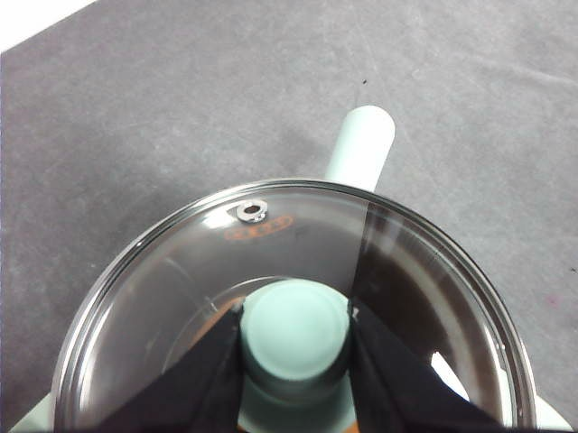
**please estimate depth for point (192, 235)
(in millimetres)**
173

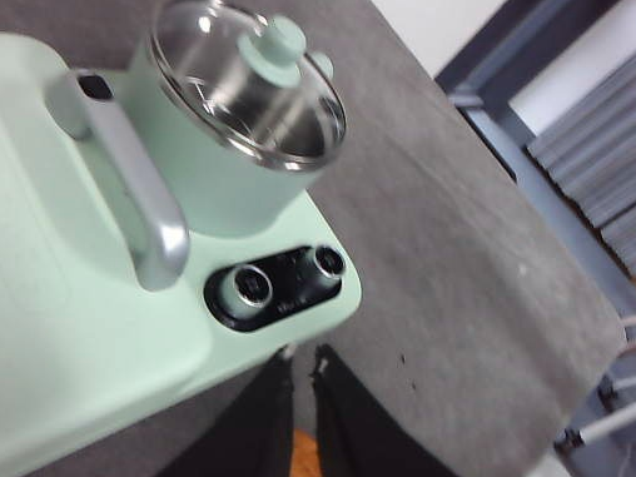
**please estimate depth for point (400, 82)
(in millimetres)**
929

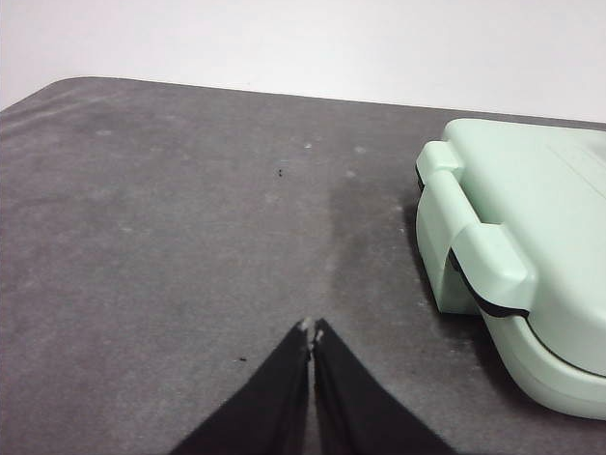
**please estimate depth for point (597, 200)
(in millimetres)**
262

